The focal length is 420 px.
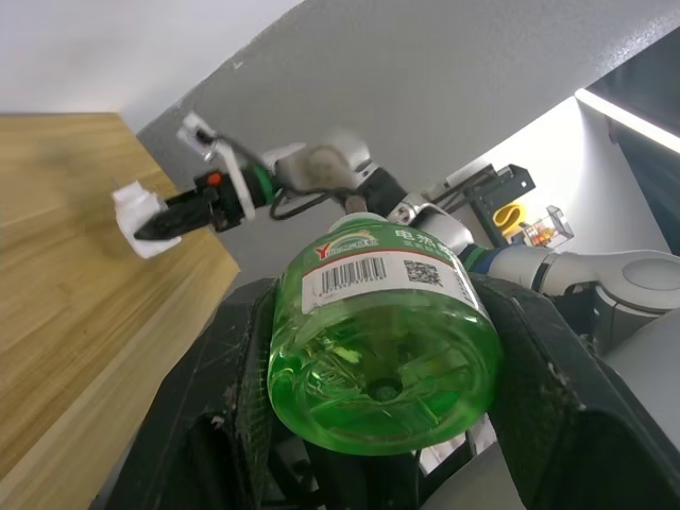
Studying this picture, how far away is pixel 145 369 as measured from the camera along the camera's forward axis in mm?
375

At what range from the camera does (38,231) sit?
14.75 inches

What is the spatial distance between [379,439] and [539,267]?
0.33 metres

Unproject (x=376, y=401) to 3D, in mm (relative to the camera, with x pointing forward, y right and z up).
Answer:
(77, 7, -27)

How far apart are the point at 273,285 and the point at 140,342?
36.2cm

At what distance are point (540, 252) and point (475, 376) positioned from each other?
0.34m

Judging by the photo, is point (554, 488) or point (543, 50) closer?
point (554, 488)

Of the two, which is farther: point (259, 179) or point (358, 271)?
point (259, 179)

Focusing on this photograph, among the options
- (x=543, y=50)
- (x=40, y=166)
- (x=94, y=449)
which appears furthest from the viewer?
(x=543, y=50)

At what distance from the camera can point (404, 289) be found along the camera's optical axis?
0.218 feet

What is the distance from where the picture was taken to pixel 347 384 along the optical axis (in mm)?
75

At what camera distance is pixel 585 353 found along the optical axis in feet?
0.21

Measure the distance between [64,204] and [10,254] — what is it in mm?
98

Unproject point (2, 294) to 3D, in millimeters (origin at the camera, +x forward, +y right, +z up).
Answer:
(314, -258, -32)

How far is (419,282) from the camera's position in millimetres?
69

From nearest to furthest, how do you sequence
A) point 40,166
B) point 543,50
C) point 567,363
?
point 567,363, point 40,166, point 543,50

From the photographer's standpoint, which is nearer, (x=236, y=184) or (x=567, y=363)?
(x=567, y=363)

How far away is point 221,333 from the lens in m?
0.07

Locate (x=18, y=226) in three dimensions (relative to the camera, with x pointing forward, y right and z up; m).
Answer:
(0.359, -0.281, 0.023)

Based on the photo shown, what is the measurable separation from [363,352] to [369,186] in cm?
34.1

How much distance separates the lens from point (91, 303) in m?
0.38

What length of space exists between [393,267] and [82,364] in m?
0.35

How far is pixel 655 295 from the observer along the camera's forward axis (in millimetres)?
289
